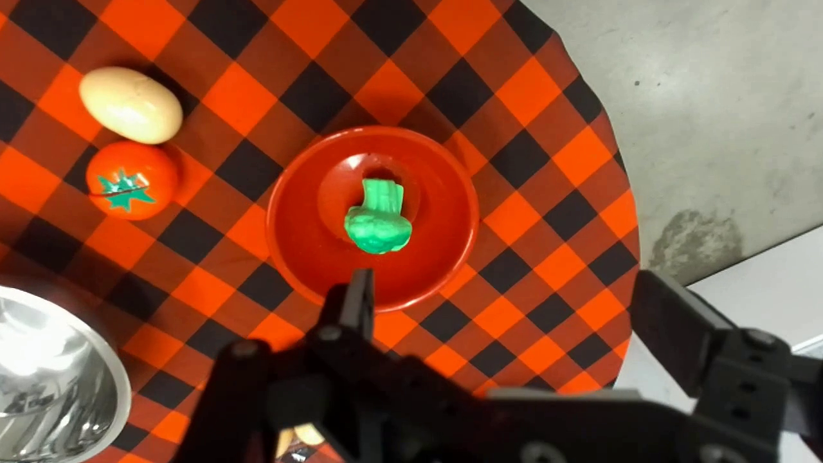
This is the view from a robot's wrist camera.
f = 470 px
**Question:** Hey, how wide's the broccoli?
**Answer:** 4.6 cm

**Question:** What is the distance between the camera and the worktop?
**Answer:** 41.2 cm

**Question:** How far would I have to move to get from the red bowl located at x=441, y=225 to the worktop located at x=559, y=154 in a straight line?
**Answer:** 12.1 cm

**Question:** please estimate depth for the red bowl
**Answer:** 40.2 cm

